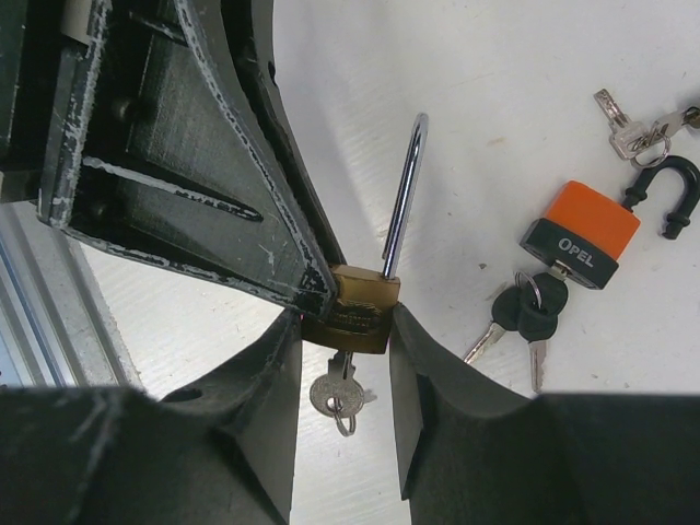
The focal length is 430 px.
closest to lens, the surface at (16, 378) or the surface at (237, 266): the surface at (237, 266)
closest to lens, the surface at (288, 43) or the surface at (237, 176): the surface at (237, 176)
closest to lens, the surface at (399, 76) or the surface at (33, 261): the surface at (399, 76)
the surface at (628, 79) depth (from camera): 22.9 cm
the surface at (628, 79)–the surface at (16, 378) distance: 43.8 cm
measured distance the surface at (399, 76) to the surface at (237, 266): 17.5 cm
